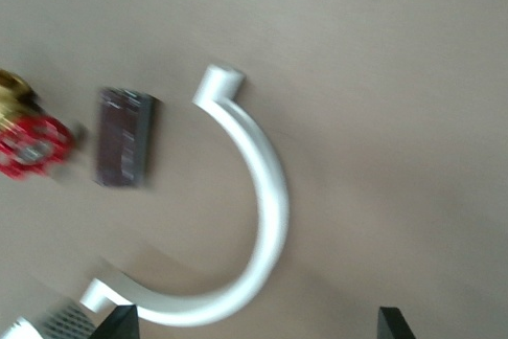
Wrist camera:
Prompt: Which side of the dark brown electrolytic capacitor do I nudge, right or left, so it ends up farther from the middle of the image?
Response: Right

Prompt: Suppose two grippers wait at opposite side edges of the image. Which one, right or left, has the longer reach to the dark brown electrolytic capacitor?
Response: Right

